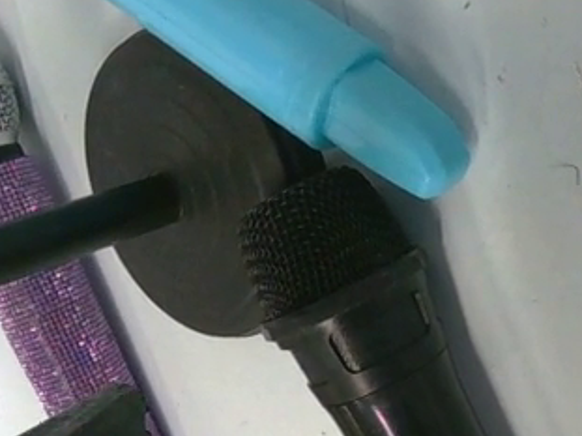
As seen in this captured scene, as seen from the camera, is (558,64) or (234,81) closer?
(558,64)

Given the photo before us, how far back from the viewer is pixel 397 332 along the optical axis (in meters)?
0.208

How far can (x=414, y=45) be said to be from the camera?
0.716ft

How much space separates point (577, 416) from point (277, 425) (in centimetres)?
13.0

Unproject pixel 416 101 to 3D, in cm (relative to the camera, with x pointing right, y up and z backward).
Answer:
(3.2, 2.9, -20.5)

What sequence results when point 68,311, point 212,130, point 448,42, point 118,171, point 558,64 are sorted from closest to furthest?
point 558,64
point 448,42
point 212,130
point 118,171
point 68,311

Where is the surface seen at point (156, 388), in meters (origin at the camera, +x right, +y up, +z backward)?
(-0.059, -0.076, -0.360)

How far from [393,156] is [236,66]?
0.167 ft

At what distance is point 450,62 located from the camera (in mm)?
212

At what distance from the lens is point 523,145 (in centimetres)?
20.3

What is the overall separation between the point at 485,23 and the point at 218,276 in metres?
0.125

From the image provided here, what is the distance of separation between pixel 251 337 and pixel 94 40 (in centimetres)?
12.5

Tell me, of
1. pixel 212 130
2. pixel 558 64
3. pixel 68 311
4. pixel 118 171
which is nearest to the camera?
pixel 558 64

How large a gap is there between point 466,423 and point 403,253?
5.0 cm

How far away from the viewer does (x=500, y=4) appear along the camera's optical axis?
198mm

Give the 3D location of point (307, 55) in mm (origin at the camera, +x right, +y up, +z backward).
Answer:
(5, 41, -211)

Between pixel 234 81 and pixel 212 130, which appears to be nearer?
pixel 234 81

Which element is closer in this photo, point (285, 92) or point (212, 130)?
point (285, 92)

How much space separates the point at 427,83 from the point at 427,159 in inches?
1.13

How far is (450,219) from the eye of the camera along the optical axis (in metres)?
0.225

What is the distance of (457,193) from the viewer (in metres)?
0.221

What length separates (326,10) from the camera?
0.236m

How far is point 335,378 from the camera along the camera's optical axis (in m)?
0.213
